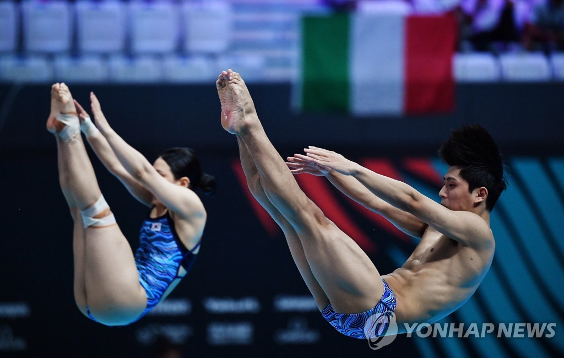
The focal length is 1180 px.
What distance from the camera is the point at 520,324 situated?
532 inches

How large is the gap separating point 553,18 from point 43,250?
24.9 ft

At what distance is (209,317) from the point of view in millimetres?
13469

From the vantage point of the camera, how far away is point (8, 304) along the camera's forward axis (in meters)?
13.1

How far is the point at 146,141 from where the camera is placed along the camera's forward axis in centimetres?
1343

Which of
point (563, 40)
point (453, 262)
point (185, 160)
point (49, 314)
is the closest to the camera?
point (453, 262)

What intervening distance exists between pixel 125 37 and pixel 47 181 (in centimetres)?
306

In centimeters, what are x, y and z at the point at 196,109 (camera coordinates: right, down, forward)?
(-98, -79, 1357)

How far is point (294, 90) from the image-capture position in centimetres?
1373

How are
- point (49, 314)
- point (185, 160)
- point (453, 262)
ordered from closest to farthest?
1. point (453, 262)
2. point (185, 160)
3. point (49, 314)

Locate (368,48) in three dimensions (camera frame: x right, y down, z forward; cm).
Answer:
(102, -155, 1401)

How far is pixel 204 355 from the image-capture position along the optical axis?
13.5 meters

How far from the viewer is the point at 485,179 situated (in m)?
6.63

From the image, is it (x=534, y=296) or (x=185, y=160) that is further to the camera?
(x=534, y=296)

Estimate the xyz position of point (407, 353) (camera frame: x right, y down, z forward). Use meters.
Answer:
(1.48, 2.05, 13.89)

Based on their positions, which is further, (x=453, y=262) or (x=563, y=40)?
(x=563, y=40)

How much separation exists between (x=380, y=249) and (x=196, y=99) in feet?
9.10

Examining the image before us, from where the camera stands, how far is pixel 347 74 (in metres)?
13.9

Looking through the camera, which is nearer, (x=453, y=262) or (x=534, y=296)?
(x=453, y=262)

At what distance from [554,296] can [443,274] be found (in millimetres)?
7555

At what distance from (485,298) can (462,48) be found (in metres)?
3.50

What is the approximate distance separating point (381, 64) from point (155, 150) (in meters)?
2.89

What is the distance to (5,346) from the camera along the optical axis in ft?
43.0
